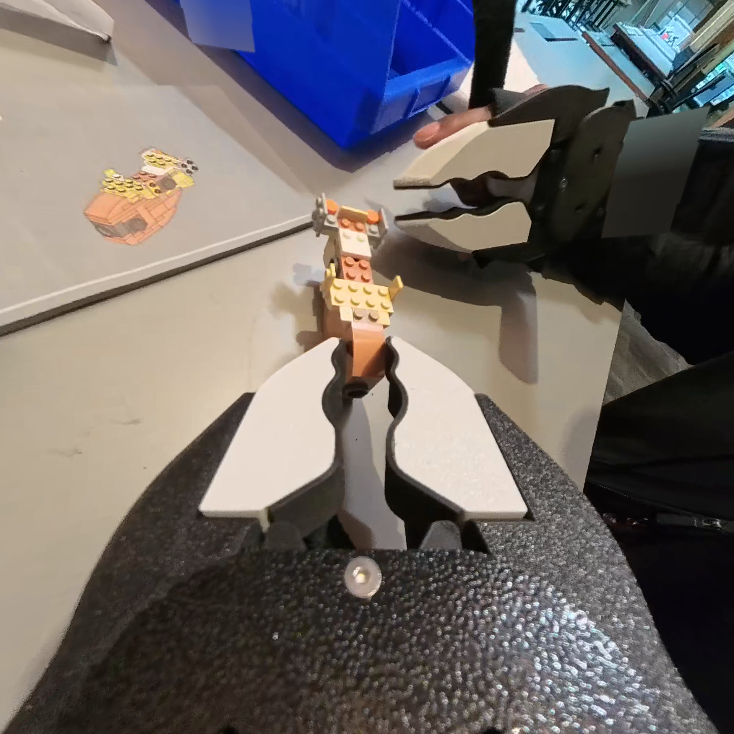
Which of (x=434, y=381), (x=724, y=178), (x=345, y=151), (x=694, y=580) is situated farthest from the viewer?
(x=345, y=151)

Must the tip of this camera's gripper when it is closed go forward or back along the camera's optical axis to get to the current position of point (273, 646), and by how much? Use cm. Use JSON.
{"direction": "back", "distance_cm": 10.1}

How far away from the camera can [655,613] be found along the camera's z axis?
183 millimetres

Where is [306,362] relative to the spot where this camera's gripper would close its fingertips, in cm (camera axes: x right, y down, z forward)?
(-2.1, 0.9, -3.5)

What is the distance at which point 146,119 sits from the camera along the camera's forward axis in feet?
0.608

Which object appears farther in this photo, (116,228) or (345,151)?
(345,151)

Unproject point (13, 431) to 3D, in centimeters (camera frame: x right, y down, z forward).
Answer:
(-12.7, 2.3, 11.0)

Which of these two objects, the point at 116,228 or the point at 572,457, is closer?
the point at 116,228

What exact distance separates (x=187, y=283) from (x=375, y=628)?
0.169m

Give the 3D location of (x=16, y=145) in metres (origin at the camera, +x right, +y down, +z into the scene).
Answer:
(-0.167, -0.106, 0.147)

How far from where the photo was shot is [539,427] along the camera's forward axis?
22.5 centimetres

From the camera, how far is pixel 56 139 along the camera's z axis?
156 millimetres

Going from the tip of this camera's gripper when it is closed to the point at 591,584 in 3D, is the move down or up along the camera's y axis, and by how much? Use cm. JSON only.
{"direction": "down", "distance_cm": 4.7}

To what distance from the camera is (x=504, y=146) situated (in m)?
0.173

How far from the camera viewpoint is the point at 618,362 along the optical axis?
1.841 m

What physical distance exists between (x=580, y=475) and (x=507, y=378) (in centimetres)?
8.6

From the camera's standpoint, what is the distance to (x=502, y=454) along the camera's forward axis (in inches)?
2.94

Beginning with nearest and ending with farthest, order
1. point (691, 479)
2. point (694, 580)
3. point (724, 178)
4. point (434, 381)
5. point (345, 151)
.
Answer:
1. point (434, 381)
2. point (724, 178)
3. point (694, 580)
4. point (691, 479)
5. point (345, 151)

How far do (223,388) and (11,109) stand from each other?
6.94 inches

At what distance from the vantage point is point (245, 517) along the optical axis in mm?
62

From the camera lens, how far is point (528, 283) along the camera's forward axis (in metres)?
0.298

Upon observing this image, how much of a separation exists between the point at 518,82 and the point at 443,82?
0.158 meters

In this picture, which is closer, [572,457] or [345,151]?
[572,457]

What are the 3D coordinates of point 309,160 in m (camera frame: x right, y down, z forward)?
(-0.044, -0.158, 0.236)

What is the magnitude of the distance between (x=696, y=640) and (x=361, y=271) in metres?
0.264

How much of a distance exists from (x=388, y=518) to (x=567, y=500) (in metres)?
0.106

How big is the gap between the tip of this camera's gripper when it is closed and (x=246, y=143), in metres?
0.178
